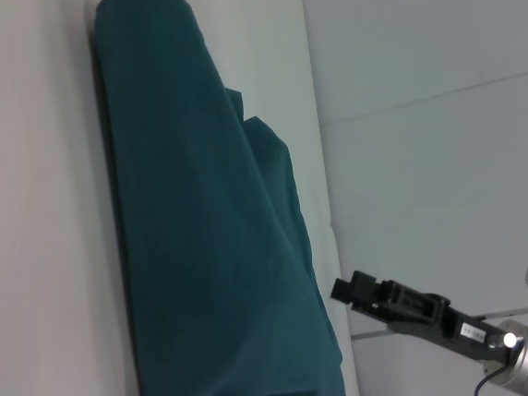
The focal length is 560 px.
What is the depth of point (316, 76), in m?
1.037
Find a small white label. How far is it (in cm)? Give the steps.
Location: (471, 331)
Opposite edges: (462, 328), (485, 337)
Size in pixels = √((485 − 462)² + (337 − 328)²) = 25 px
True size ≈ 2.4 cm
Depth = focal length × true size / size in pixels = 560 × 2.4 / 25 = 53.8 cm
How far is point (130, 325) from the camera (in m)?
0.273
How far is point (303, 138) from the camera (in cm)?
82.8
